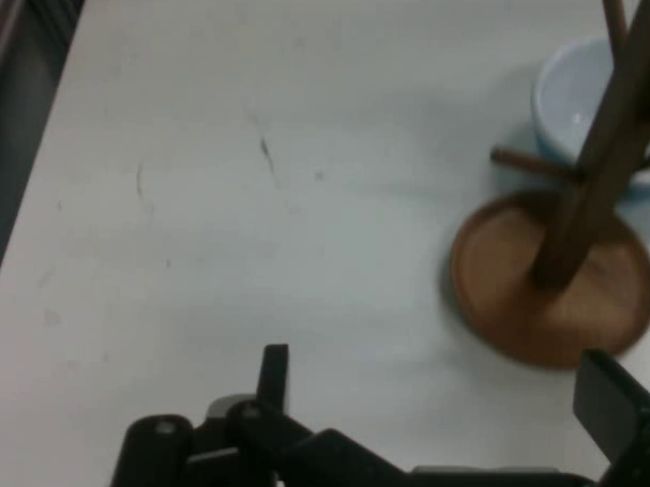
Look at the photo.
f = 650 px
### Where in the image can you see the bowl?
column 583, row 96

